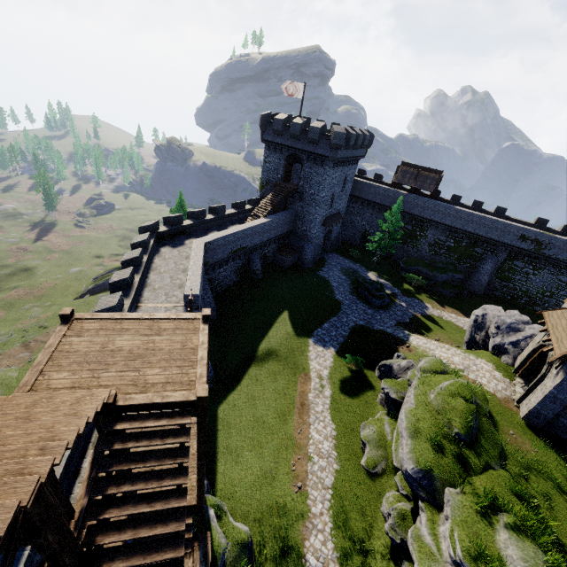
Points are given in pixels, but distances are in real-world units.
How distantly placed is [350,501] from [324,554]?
2.87 meters

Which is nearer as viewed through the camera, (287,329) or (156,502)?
(156,502)

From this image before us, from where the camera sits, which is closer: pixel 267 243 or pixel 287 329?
pixel 287 329

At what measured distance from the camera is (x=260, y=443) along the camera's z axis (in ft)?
63.4

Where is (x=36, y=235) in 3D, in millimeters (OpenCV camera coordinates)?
(-67068, -13125, 77062)

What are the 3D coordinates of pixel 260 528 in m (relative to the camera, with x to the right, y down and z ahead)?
(-1.26, 13.14, 15.21)

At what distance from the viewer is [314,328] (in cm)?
2842

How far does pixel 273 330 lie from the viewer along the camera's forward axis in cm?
2800

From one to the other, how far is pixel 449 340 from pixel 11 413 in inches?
1321

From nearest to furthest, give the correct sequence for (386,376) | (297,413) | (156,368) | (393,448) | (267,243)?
1. (156,368)
2. (393,448)
3. (297,413)
4. (386,376)
5. (267,243)

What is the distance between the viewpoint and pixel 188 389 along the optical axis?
696cm

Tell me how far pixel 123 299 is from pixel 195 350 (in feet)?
37.1

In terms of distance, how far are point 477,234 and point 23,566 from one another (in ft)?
160

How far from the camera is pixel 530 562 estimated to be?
34.9 ft

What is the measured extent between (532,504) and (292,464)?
1191 centimetres

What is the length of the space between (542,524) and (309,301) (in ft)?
75.6

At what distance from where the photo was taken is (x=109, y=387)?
21.8ft

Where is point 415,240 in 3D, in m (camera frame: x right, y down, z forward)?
(20.86, -6.77, 44.66)

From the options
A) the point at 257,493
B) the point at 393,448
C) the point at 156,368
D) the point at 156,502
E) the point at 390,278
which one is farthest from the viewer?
the point at 390,278

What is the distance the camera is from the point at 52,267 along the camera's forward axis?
2601 inches

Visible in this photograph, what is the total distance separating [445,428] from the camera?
15.7m

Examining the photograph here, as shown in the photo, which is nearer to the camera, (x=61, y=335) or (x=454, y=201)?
(x=61, y=335)

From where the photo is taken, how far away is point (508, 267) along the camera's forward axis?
129 feet
